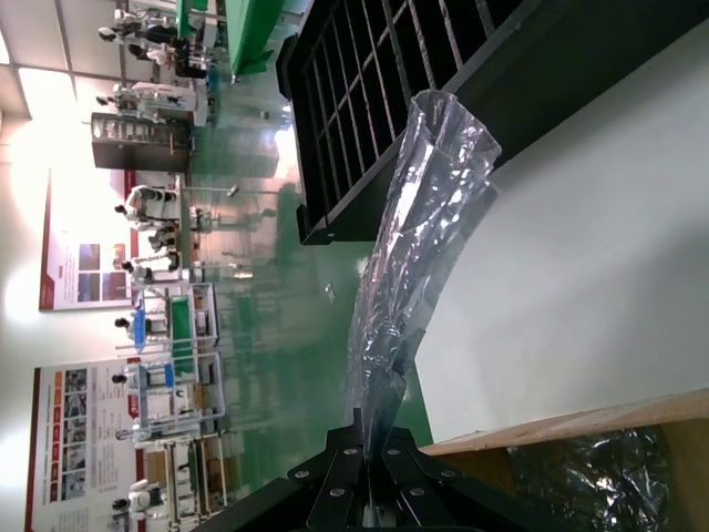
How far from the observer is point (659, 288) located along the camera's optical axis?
354 millimetres

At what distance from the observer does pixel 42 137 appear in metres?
6.859

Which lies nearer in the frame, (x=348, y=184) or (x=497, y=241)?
(x=497, y=241)

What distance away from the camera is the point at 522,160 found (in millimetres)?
479

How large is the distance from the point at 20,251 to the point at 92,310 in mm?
1359

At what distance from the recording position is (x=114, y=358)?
641.0 centimetres

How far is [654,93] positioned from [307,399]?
327.9cm

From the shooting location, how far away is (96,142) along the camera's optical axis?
21.923 feet

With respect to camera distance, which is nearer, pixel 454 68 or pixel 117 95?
pixel 454 68

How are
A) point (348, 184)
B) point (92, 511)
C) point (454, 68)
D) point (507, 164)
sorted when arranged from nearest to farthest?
point (454, 68)
point (507, 164)
point (348, 184)
point (92, 511)

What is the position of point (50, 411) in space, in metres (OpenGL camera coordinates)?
(-4.156, -2.039, -5.932)

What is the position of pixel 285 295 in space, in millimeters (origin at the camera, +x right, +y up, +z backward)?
(-580, -274, -3810)

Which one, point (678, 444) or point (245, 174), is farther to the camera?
point (245, 174)

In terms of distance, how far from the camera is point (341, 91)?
1.988 ft

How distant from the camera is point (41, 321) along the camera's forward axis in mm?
6252

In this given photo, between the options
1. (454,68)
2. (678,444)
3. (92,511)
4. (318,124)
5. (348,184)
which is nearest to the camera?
(678,444)

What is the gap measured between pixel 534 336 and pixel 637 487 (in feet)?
0.528

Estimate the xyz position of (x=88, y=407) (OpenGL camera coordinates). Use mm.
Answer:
(-3723, -2024, -6079)

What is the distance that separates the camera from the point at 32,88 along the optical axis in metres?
6.366

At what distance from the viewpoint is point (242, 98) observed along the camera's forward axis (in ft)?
16.760

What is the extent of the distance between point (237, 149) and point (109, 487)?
193.29 inches

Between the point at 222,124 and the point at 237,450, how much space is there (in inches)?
170.45

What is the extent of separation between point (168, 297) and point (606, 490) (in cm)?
655.3
